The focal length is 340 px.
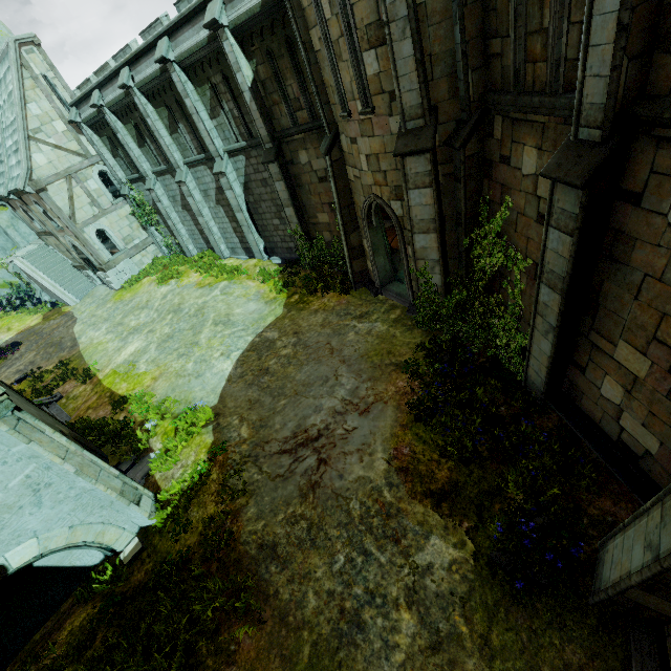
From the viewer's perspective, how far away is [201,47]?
502 inches

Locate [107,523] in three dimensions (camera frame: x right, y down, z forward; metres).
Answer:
(-5.31, 4.38, 7.81)

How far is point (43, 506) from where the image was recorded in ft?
22.3

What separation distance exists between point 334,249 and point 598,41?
472 inches

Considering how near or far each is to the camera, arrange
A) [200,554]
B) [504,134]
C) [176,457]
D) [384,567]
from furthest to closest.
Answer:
[176,457] → [200,554] → [504,134] → [384,567]

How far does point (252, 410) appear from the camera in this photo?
35.1ft

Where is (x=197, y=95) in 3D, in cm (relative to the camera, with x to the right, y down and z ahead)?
(-604, -1050, 1470)

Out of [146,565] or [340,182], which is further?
[340,182]

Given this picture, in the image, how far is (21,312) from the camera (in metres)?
27.2

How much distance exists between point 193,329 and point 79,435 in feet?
19.9

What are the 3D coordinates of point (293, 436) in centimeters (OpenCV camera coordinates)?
(-121, 288, 955)

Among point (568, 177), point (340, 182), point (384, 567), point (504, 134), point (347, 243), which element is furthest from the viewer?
point (347, 243)

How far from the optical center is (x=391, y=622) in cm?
596

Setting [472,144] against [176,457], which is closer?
[472,144]

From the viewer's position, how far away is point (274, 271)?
1788cm

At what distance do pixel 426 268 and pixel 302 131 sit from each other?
7955 millimetres

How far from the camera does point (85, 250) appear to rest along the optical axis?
22.8m

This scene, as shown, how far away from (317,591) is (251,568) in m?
1.52

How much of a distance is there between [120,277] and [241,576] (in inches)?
909

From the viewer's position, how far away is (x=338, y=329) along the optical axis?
12.6m

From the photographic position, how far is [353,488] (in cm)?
788

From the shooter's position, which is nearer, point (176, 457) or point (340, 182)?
point (176, 457)

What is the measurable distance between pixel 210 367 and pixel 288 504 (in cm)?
675
